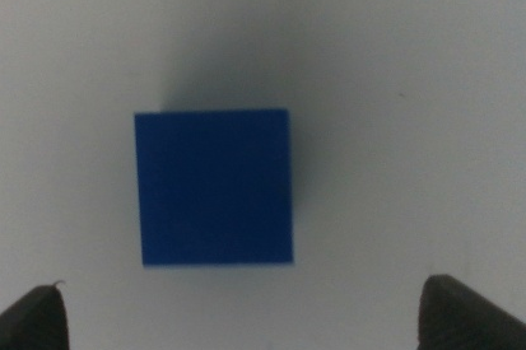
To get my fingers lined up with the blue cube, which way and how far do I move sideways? Left by 7 mm.
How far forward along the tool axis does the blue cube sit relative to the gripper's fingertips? 73 mm.
